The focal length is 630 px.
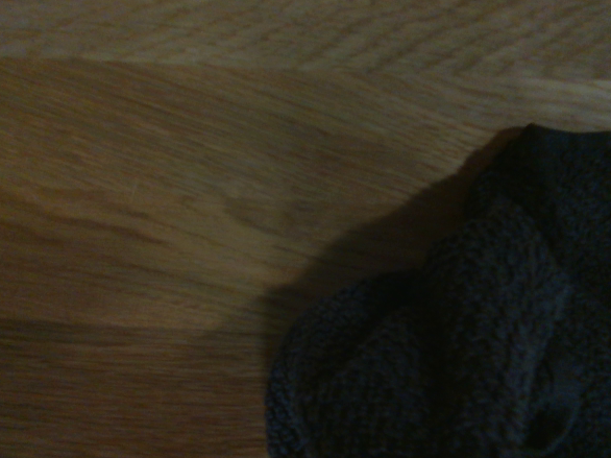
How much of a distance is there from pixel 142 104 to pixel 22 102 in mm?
47

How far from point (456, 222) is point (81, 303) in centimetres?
14.4

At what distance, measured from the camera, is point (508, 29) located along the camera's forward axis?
0.800 feet

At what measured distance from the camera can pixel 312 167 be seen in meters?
0.24

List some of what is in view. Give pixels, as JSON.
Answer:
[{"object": "rag", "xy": [473, 339]}]

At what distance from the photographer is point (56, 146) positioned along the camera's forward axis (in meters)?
0.25

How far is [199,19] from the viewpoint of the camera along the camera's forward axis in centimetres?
24.9

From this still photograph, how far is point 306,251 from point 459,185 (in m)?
0.06

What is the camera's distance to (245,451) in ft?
0.77

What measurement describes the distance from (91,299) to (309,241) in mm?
85

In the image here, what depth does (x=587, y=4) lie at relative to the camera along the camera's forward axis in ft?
0.80

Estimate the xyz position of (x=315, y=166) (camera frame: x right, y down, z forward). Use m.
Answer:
(0.004, -0.024, 0.242)

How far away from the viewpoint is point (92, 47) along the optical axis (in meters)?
0.25

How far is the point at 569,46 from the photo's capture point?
0.24 metres

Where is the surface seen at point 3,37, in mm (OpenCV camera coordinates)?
(-119, -76, 251)
